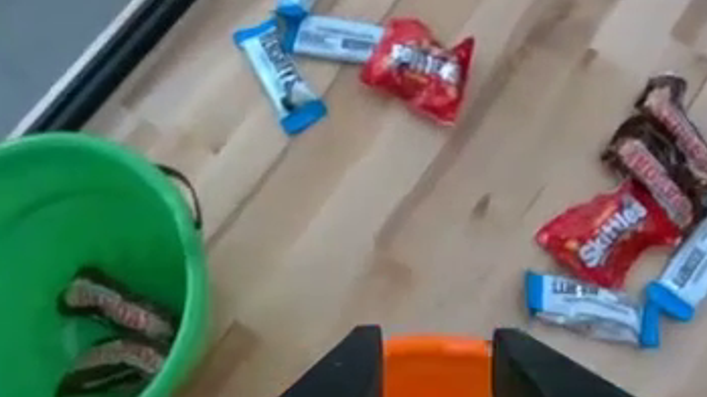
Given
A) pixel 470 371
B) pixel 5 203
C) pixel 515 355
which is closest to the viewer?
pixel 515 355

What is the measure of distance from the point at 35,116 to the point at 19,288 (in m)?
0.146

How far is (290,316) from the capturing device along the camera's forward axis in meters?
0.447

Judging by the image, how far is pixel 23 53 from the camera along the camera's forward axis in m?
1.514

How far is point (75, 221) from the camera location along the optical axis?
0.410 m

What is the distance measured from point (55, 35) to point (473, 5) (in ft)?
4.205

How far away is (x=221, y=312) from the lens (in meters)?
0.450

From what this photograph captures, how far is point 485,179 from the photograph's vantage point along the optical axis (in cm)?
47.0

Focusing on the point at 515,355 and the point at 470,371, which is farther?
the point at 470,371

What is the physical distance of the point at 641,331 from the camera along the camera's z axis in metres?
0.412

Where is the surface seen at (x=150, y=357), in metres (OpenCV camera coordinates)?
(-0.123, 0.097, 0.398)

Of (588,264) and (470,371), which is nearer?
(470,371)

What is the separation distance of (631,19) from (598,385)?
1.605ft

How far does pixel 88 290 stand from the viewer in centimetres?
42.8

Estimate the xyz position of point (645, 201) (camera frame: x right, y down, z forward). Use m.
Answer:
(0.199, 0.002, 0.440)

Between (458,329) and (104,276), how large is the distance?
0.238 meters

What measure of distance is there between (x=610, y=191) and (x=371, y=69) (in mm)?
193

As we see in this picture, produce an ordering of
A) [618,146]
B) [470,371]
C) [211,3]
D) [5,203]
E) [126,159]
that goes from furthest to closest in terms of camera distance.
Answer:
[211,3] > [618,146] > [5,203] > [126,159] > [470,371]

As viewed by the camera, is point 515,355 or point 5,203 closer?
point 515,355

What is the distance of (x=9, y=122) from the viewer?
145.8 cm

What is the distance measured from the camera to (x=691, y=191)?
1.452 feet

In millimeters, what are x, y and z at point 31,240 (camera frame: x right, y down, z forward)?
(-194, 26, 402)

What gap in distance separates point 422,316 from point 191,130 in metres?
0.218
